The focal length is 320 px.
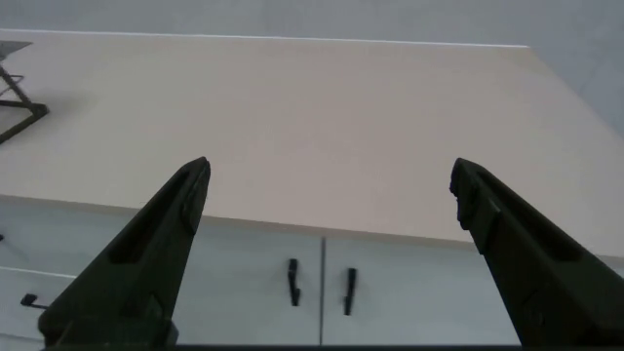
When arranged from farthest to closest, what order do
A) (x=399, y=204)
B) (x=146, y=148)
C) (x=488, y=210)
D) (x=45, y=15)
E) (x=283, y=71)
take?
(x=45, y=15), (x=283, y=71), (x=146, y=148), (x=399, y=204), (x=488, y=210)

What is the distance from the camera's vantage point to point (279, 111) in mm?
509

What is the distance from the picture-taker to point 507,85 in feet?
1.822

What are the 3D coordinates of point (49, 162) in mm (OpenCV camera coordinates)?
(-364, -22, 437)

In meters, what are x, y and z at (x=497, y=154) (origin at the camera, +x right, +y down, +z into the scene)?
(0.253, -0.031, 0.422)

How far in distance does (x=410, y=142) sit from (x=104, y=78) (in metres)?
0.594

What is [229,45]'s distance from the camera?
70.9 centimetres

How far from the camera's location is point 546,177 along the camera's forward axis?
389 millimetres

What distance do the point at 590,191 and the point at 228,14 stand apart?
791mm

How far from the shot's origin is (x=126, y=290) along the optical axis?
6.7 cm

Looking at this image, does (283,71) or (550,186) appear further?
(283,71)

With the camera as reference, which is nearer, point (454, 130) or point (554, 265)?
point (554, 265)

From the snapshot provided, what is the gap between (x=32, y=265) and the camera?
0.573m

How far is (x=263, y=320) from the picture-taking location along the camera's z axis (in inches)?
24.52

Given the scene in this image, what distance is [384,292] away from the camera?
471 millimetres

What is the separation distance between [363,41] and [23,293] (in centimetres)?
94.4

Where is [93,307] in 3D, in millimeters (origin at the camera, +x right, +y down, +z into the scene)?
(-44, 26, 63)

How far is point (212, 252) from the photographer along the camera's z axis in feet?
1.440

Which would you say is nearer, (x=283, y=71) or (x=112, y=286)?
(x=112, y=286)

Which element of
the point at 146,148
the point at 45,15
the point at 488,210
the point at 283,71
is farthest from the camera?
the point at 45,15

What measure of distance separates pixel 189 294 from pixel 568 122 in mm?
687

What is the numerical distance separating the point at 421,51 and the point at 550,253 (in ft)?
2.197

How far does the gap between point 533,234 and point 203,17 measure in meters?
0.882
